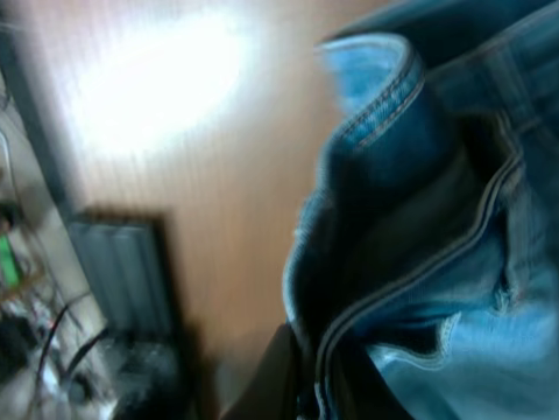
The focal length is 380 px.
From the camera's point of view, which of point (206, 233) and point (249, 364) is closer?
point (206, 233)

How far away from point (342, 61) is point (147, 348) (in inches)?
10.41

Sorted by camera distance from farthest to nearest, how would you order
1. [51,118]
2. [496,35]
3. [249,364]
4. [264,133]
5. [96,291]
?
[249,364] → [96,291] → [51,118] → [264,133] → [496,35]

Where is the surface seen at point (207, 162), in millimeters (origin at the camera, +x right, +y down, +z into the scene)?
(-46, -31, 253)

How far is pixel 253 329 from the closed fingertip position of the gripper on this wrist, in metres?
0.242

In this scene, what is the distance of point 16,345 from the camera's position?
180.1cm

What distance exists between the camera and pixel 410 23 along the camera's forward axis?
18.3cm

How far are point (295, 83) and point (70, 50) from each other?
0.441ft

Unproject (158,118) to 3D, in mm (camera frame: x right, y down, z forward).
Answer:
(-75, -57, 244)

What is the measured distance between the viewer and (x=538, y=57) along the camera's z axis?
0.173m

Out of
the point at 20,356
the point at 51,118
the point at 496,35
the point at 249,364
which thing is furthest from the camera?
the point at 20,356

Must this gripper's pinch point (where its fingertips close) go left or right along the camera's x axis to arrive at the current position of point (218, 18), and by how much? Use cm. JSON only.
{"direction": "left", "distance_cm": 4.1}

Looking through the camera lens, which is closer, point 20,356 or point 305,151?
point 305,151

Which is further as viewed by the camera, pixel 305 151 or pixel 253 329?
pixel 253 329

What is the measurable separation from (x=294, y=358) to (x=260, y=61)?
18.1cm

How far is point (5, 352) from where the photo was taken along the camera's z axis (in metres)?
1.789

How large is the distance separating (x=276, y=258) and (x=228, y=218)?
4.6cm

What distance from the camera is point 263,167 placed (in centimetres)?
24.7

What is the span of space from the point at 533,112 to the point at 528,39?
0.036m

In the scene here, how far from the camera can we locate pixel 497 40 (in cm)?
17.4

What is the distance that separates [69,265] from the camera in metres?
1.560

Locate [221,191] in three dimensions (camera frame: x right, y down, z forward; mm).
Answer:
(-38, -12, 262)

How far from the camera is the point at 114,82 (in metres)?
0.238

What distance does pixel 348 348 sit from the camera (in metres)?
0.076

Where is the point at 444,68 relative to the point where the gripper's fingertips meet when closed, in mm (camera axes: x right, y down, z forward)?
(74, -105, 86)

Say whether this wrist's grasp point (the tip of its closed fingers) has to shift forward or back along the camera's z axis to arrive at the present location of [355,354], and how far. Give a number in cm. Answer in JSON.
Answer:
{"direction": "back", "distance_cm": 2.2}

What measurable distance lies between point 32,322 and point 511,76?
6.705ft
